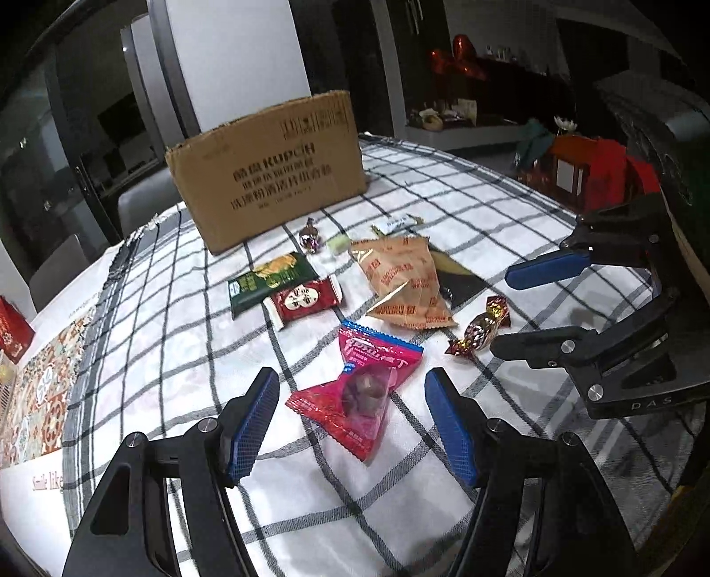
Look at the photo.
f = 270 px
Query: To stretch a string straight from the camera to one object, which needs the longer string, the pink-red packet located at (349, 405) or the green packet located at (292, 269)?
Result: the green packet
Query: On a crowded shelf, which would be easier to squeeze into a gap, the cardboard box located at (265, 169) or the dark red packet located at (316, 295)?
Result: the dark red packet
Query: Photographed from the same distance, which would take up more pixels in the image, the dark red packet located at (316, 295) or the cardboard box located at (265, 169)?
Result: the cardboard box
